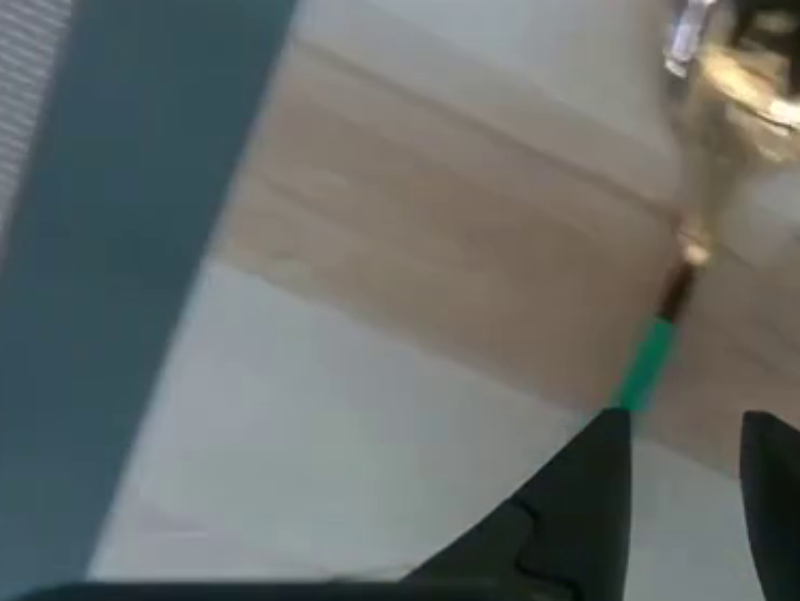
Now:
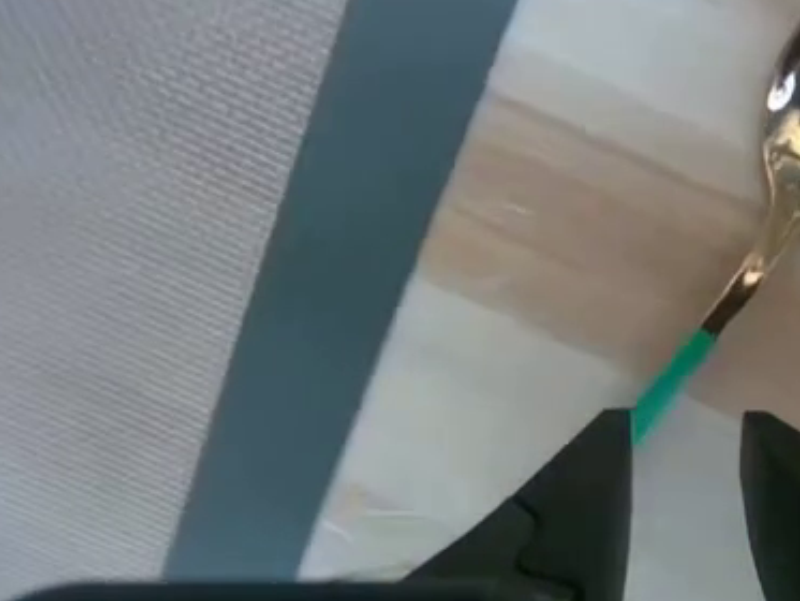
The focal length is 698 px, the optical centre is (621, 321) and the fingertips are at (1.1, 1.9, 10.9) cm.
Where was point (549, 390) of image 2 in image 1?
[398, 394]
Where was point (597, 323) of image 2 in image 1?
[449, 319]
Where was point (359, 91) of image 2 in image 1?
[124, 27]
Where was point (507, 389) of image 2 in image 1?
[333, 392]
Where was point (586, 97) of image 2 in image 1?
[415, 51]
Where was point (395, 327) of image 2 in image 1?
[191, 311]
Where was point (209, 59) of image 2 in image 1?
out of view
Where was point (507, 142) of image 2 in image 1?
[318, 99]
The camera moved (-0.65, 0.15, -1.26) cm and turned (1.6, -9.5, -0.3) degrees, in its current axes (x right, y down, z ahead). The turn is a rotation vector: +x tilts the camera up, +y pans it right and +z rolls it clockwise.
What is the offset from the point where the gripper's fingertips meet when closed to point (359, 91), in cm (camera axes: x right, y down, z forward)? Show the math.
Match in image 1: (124, 27)
Lens distortion: small
Corrected for the turn = (124, 27) rotated by (-1.6, 9.5, 0.3) degrees = (287, 74)
Parallax in x = 287 − 359 = -72 px
Pixels from centre = 287 − 621 = -334 px
Depth = (focal length × move right − pixels from centre × move ahead) / parallax = (698 × (-0.65) − (-334) × (-1.26)) / (-72) = (-453.7 − 420.84) / (-72) = -874.54 / (-72) = 12.1 cm
Right of the camera = (x − centre x) × depth / focal length = (359 − 621) × 12.1 / 698 = -4.5 cm
Down from the camera = (y − centre y) × depth / focal length = (91 − 321) × 12.1 / 698 = -4.0 cm
Offset = (right, down, depth) − fingertips = (-4.5, -4.0, 12.1) − (1.1, 1.9, 10.9) = (-5.6, -5.9, 1.2) cm
Between the fingers? no
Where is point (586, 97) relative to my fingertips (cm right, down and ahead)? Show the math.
Match in image 1: (415, 51)
Lens distortion: small
Corrected for the turn = (415, 51) rotated by (-1.6, 9.5, 0.3) degrees = (539, 81)
Parallax in x = 539 − 586 = -47 px
Pixels from centre = 539 − 621 = -82 px
Depth = (focal length × move right − pixels from centre × move ahead) / parallax = (698 × (-0.65) − (-82) × (-1.26)) / (-47) = (-453.7 − 103.32) / (-47) = -557.02 / (-47) = 11.9 cm
Right of the camera = (x − centre x) × depth / focal length = (586 − 621) × 11.9 / 698 = -0.6 cm
Down from the camera = (y − centre y) × depth / focal length = (97 − 321) × 11.9 / 698 = -3.8 cm
Offset = (right, down, depth) − fingertips = (-0.6, -3.8, 11.9) − (1.1, 1.9, 10.9) = (-1.7, -5.7, 1.0) cm
Between the fingers? no
